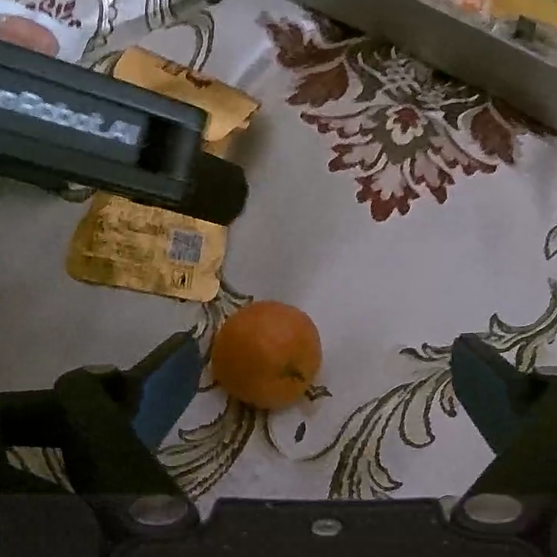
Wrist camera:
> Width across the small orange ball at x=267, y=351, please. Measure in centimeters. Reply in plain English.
To grasp the small orange ball at x=267, y=351, the gripper must open about 3.5 centimeters.
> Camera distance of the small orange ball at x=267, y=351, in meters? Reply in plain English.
The z-distance from the camera to the small orange ball at x=267, y=351 is 0.177 meters.
